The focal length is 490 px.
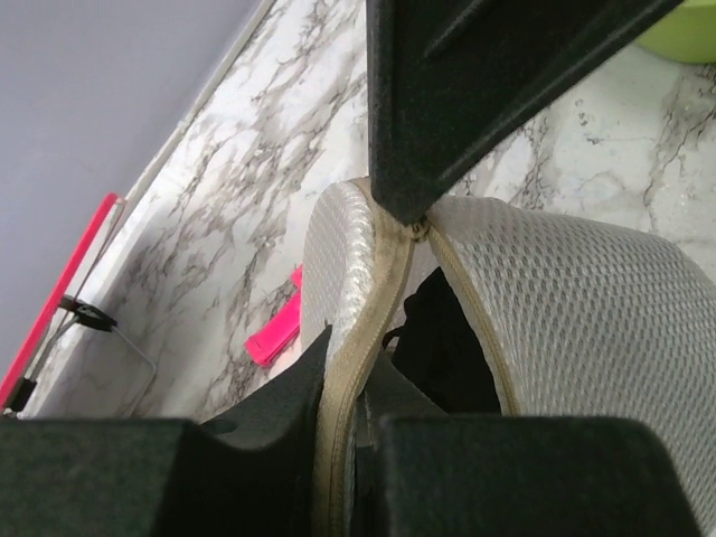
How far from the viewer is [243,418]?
0.077 metres

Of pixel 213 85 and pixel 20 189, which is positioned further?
pixel 213 85

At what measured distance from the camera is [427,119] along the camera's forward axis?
0.098 meters

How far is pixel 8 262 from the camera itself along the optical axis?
56.9 centimetres

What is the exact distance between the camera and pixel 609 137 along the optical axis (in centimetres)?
33.2

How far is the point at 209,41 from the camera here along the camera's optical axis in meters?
0.623

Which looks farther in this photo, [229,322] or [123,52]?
[123,52]

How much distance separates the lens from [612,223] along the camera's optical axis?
0.309 m

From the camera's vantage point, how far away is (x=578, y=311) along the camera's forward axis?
0.137 meters

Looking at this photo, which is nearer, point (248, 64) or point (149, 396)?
point (149, 396)

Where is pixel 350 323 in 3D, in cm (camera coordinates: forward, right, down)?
(10.3, -0.2, 1.2)

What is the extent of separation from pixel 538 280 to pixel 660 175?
23.5 cm

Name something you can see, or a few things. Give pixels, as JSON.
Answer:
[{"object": "bra", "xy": [443, 348]}]

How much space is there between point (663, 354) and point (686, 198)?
18.6 centimetres

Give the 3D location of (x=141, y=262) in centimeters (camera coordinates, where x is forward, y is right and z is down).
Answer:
(55.4, -24.6, -0.7)

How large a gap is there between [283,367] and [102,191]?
0.377 m

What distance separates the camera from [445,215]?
0.417ft

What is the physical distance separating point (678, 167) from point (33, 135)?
61.0 cm
